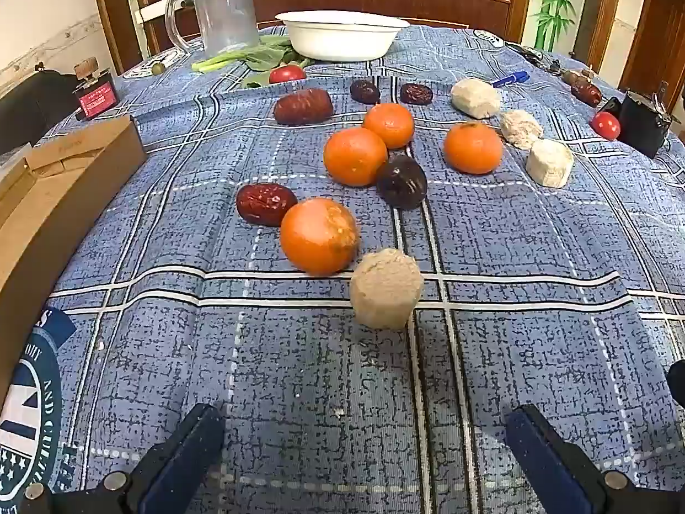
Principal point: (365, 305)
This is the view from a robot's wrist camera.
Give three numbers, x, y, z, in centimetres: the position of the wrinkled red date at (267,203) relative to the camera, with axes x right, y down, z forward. (-4.7, -4.9, 15.1)
